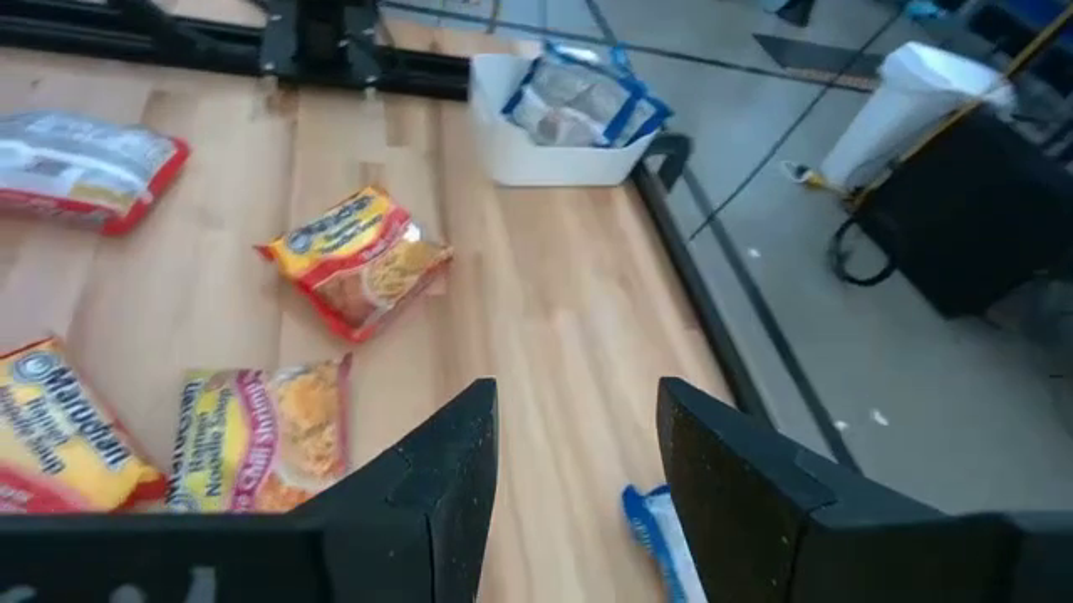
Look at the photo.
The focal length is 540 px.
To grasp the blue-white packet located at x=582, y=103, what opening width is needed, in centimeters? 10
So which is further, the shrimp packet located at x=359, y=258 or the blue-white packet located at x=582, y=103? blue-white packet
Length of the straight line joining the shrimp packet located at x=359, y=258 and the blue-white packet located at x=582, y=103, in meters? 0.32
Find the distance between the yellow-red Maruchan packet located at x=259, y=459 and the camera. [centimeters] 32
